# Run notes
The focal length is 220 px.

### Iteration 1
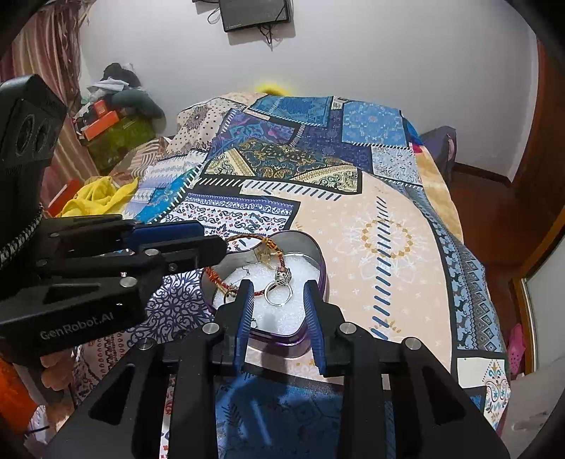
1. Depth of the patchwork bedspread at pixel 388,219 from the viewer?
Approximately 21.8 centimeters
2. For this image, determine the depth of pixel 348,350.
Approximately 7.0 centimeters
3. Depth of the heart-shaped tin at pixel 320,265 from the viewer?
Approximately 16.3 centimeters
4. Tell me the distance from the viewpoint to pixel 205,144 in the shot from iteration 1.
Approximately 51.9 centimeters
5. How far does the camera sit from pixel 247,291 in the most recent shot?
Approximately 10.7 centimeters

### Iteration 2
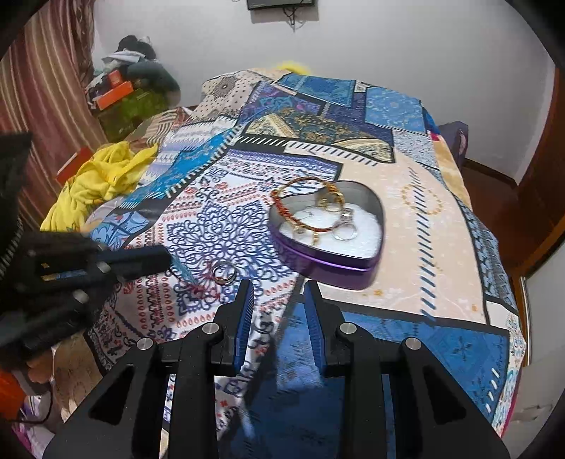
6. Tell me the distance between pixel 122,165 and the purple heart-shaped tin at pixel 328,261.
Approximately 68.7 centimeters
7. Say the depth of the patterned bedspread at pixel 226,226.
Approximately 22.2 centimeters
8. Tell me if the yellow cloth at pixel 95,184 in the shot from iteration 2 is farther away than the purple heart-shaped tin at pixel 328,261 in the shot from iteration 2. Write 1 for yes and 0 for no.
1
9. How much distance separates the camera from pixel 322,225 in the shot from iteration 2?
Approximately 18.4 centimeters
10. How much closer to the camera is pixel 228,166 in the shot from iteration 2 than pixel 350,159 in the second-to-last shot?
20.5 centimeters
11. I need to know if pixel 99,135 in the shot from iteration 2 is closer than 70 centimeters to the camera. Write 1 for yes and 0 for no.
0
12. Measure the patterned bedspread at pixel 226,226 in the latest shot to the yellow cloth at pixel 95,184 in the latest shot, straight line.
Approximately 54.6 centimeters
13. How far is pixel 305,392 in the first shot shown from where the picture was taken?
Approximately 11.4 centimeters
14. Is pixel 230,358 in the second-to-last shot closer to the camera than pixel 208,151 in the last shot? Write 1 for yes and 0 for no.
1
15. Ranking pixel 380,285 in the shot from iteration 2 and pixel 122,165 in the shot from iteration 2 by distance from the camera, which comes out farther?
Pixel 122,165 in the shot from iteration 2
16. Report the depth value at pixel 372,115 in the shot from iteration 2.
Approximately 53.6 centimeters
